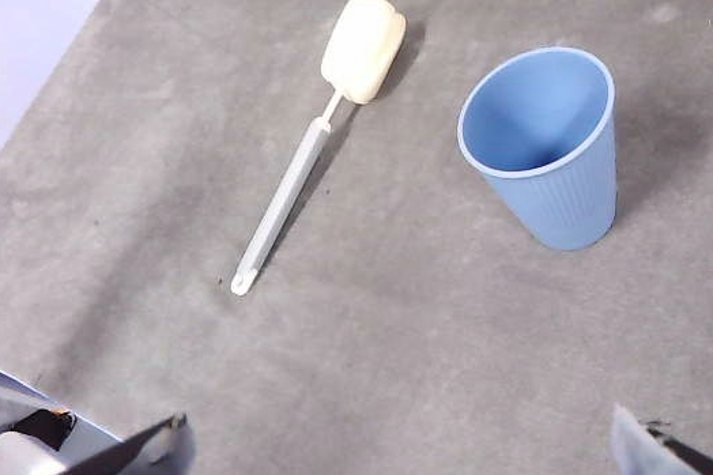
Estimate the gripper-frame move that brings the fingertips to the cup. Give it in mm. Number only. Positive means right and up and forward.
Answer:
(+79, +44, +280)
